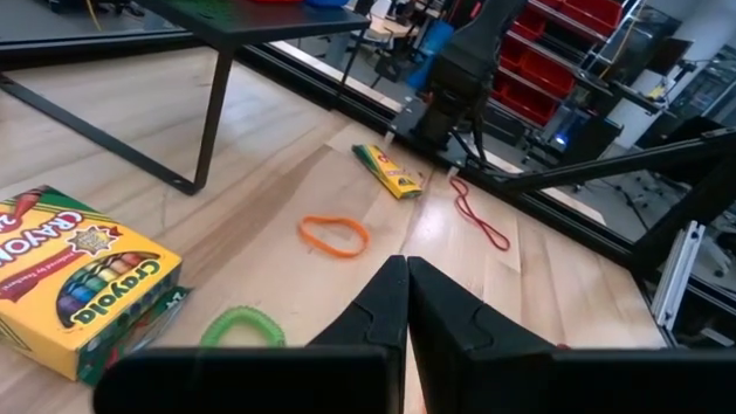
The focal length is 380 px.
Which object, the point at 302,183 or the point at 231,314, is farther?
the point at 302,183

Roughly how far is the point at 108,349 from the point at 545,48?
4.245 meters

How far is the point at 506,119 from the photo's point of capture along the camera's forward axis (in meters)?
3.753

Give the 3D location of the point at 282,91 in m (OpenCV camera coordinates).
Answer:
(-0.125, -0.168, 0.556)

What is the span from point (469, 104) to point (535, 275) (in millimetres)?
245

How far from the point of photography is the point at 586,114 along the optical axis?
3541 mm

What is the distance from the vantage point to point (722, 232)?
130.59 inches

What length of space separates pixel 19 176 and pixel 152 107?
0.154 metres

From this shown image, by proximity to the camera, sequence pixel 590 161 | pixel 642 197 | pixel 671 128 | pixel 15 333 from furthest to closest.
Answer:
1. pixel 642 197
2. pixel 671 128
3. pixel 590 161
4. pixel 15 333

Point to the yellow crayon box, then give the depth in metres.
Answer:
(76, 283), 0.191 metres

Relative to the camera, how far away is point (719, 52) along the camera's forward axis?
3441 millimetres

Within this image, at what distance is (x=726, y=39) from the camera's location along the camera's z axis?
342.0 cm

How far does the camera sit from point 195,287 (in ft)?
0.813

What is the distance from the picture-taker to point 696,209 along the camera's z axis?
1.634 ft

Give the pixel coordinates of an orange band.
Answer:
(335, 234)

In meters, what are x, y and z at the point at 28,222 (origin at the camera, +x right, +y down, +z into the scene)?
(-0.184, 0.009, 0.206)

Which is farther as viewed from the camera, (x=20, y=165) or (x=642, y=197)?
(x=642, y=197)

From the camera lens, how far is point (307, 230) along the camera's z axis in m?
0.334

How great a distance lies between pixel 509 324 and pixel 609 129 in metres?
4.056
